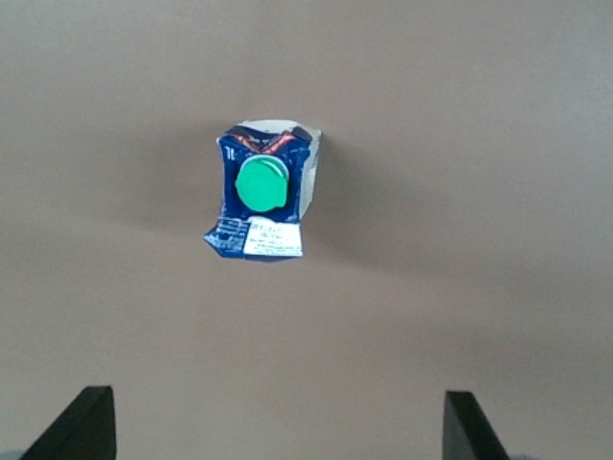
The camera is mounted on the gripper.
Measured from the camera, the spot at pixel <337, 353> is 0.58 m away.
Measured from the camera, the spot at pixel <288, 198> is 0.35 m away.
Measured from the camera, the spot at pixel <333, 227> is 0.55 m away.
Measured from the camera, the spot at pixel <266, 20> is 0.50 m away.
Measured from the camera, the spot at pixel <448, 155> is 0.52 m away.
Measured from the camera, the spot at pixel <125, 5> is 0.50 m away.
